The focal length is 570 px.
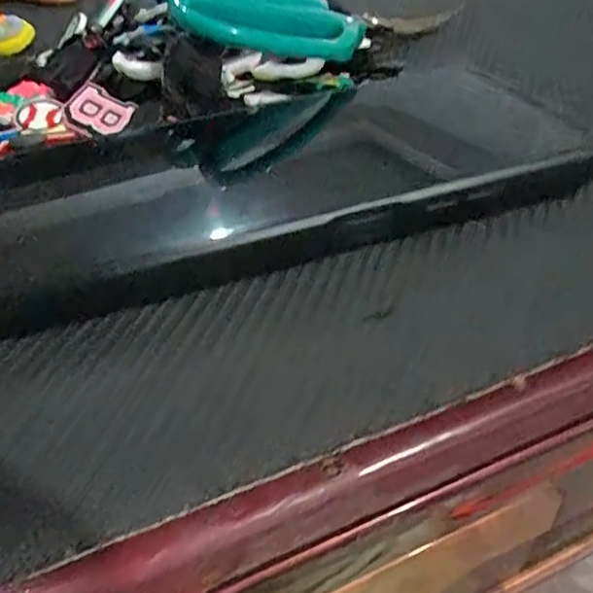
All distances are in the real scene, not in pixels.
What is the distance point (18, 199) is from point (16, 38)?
13.6 centimetres

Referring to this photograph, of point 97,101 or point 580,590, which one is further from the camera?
point 580,590

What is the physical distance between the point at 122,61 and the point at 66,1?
21.6cm

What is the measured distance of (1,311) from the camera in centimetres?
20.6

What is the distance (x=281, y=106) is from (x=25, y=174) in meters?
0.09

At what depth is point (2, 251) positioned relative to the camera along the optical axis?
20.5cm

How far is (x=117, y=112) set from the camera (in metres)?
0.20

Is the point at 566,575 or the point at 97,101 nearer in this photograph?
the point at 97,101

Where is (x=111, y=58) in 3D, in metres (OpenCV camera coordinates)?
(-0.066, -0.085, 0.205)

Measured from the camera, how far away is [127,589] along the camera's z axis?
9.2cm

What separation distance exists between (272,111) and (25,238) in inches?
3.86

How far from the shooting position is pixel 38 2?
0.36 meters

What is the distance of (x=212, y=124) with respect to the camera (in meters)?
0.20

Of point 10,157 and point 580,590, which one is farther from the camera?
point 580,590

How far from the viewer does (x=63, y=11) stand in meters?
0.36

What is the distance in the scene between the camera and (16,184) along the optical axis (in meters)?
0.20

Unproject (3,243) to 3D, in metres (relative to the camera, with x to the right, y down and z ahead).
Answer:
(-0.104, -0.019, 0.204)

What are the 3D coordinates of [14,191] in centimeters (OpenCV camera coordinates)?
(-9.8, -3.6, 19.9)

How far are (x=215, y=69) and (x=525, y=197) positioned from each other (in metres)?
0.12

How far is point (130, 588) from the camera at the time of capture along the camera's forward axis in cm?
9.2
